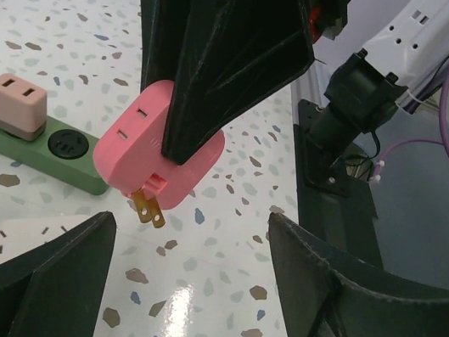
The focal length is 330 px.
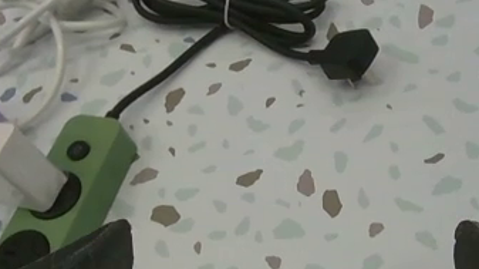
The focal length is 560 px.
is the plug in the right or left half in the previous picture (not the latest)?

left

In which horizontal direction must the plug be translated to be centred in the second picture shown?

left

